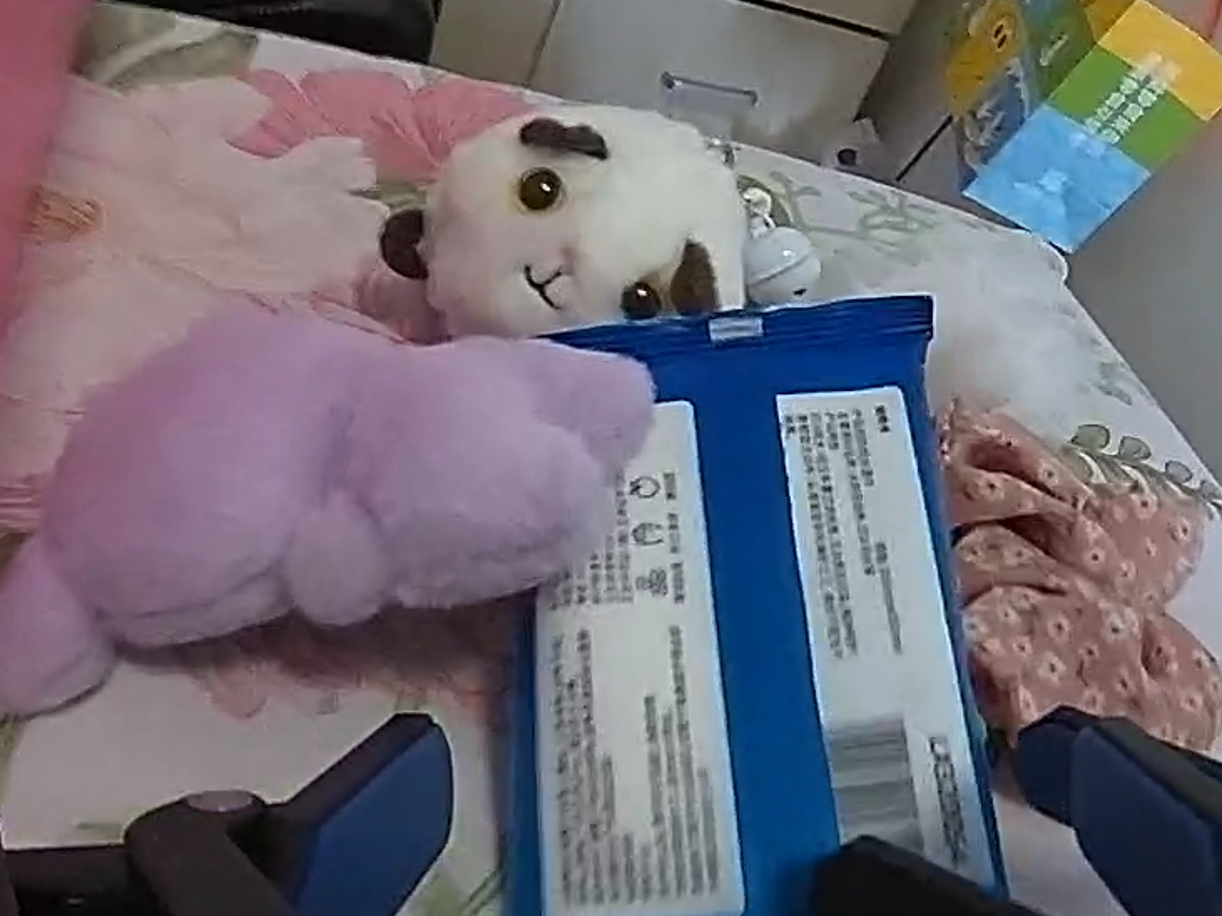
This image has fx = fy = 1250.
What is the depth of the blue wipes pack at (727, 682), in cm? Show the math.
True size ≈ 7.1 cm
Edges: (503, 707), (963, 656)
Size in the image = √((963 − 503)² + (707 − 656)²) = 463 px
Distance from the camera = focal length × true size ÷ size in the image = 1250 × 7.1 ÷ 463 = 19.2 cm
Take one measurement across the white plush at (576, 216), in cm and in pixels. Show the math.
True size ≈ 8.1 cm
Edges: (382, 244), (739, 193)
Size in the image = √((739 − 382)² + (244 − 193)²) = 361 px
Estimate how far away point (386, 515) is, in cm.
16.8
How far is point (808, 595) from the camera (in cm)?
19.2
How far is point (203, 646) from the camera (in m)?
0.198
